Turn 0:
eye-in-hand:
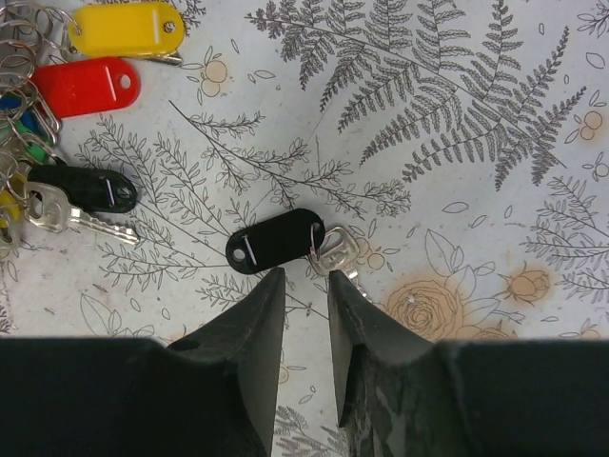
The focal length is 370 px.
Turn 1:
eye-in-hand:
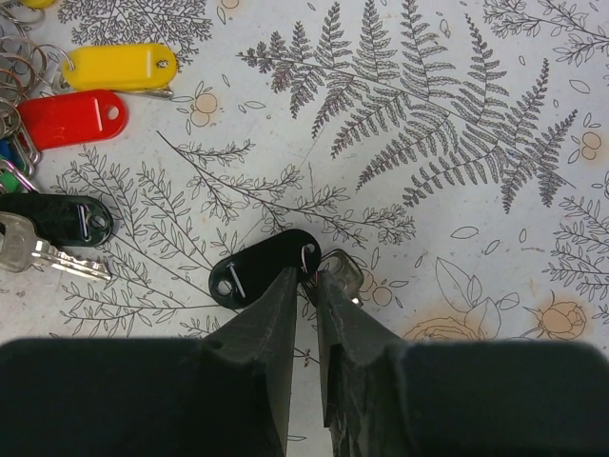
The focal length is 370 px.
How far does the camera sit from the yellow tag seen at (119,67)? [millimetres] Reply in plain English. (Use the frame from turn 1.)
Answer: Around 163 mm.
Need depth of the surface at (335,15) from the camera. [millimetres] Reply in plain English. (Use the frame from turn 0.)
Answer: I'd estimate 165 mm.
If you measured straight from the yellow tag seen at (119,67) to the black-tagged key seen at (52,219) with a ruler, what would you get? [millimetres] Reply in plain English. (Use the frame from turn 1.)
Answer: It's about 72 mm.
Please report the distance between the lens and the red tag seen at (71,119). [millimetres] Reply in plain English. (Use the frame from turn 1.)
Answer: Close to 159 mm.
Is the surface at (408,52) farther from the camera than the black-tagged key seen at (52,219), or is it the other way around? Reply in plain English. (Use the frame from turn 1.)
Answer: The surface at (408,52), by depth.
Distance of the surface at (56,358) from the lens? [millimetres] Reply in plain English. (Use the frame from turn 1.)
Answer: Somewhere near 33 mm.
